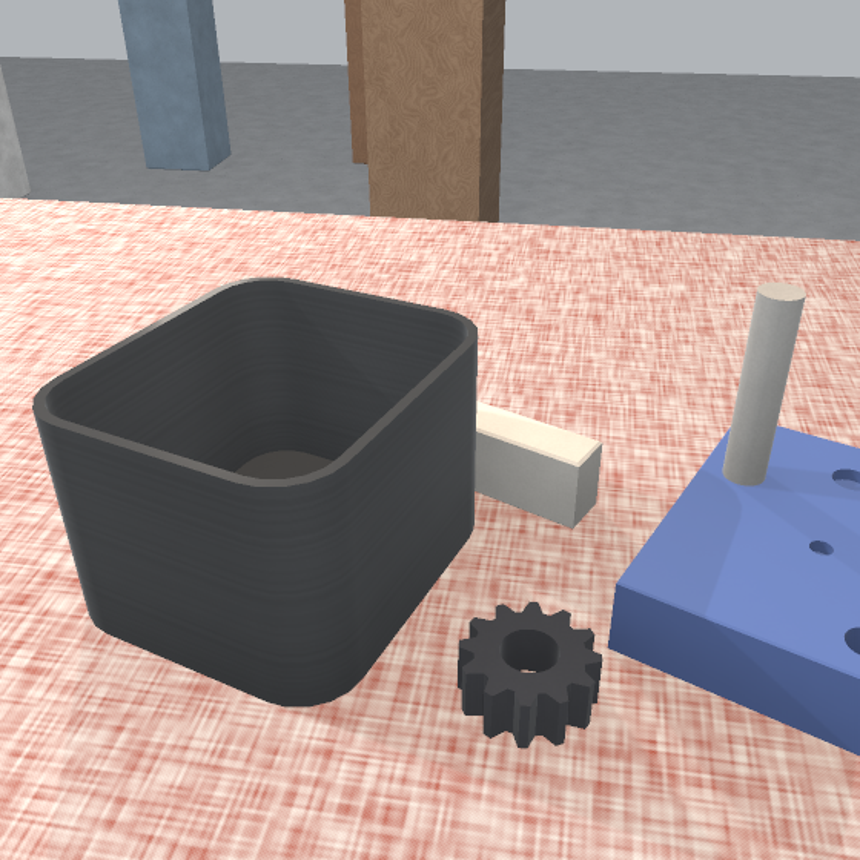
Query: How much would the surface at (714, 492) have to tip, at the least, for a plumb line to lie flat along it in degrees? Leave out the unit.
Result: 90
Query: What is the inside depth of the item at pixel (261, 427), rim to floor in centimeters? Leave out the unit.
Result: 5.8
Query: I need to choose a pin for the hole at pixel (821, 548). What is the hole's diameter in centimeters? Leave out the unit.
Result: 0.6
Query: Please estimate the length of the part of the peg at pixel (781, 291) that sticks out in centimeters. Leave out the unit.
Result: 5.3
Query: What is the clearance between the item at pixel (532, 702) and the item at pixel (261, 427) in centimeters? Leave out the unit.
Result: 2.0
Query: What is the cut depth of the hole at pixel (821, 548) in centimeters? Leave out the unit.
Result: 0.3
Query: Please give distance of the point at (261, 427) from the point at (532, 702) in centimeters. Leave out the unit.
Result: 13.5
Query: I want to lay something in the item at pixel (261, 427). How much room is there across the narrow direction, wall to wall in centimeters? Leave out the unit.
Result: 7.5
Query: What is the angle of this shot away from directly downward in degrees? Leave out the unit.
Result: 58
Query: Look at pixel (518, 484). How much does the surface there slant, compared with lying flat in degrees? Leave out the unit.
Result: 90
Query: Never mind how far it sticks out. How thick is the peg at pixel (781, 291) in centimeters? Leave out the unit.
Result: 1.1
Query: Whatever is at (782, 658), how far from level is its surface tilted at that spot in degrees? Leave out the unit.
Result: 89
